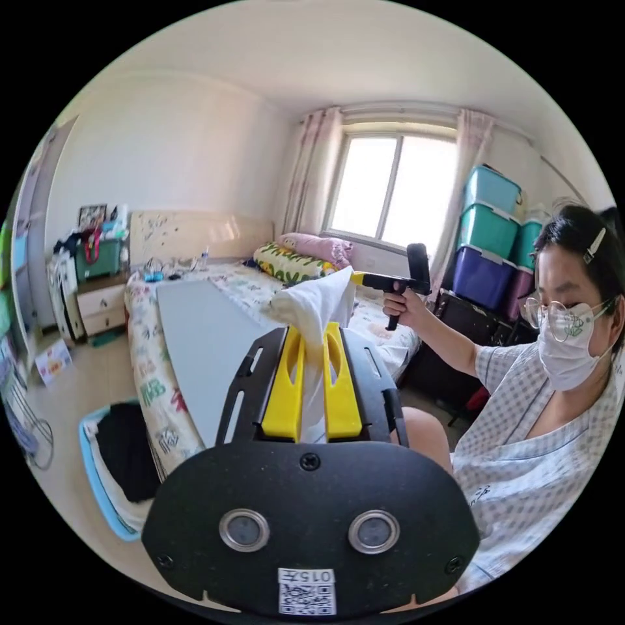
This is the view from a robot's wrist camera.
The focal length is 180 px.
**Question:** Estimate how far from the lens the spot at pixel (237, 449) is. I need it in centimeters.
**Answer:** around 4.7 centimeters

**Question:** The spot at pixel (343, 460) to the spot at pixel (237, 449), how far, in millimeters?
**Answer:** around 34 millimeters

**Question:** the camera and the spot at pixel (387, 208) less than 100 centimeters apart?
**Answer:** no

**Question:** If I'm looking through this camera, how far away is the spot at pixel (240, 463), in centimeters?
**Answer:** around 4.3 centimeters

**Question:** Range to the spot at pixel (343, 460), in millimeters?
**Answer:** around 46 millimeters

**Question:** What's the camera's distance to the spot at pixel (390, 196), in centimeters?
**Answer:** around 168.3 centimeters

